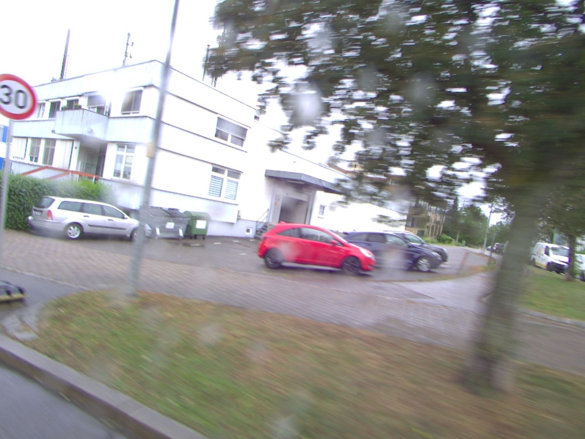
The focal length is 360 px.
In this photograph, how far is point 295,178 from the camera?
23.8m

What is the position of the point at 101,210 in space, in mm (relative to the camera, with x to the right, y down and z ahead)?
(-7506, -321, 14370)

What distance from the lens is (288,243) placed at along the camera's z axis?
11.6 m

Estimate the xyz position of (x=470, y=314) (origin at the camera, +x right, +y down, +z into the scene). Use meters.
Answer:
(3.75, 1.92, 7.47)

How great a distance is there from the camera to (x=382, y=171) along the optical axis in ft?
14.9

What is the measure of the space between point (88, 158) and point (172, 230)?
33.0 ft

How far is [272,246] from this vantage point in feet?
38.6

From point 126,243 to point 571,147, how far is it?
1472 cm

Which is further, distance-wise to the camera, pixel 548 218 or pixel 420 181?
pixel 420 181

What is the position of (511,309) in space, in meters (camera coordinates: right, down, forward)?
(2.00, 0.79, 3.23)

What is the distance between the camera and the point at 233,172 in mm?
27555

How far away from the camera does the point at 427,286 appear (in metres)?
10.6

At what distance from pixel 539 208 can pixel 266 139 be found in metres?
3.10

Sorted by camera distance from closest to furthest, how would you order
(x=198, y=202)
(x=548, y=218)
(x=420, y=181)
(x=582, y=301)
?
(x=548, y=218), (x=420, y=181), (x=582, y=301), (x=198, y=202)

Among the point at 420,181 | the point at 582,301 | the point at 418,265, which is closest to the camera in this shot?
the point at 420,181

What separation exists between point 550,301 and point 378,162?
780 centimetres

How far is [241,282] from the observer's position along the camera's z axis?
8168 mm

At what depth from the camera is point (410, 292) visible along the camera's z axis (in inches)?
362

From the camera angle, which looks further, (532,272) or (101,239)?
(101,239)

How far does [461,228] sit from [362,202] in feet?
4.86

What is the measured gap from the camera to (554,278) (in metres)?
15.9

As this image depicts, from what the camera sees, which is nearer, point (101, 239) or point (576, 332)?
point (576, 332)

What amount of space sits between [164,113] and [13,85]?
1.96 meters
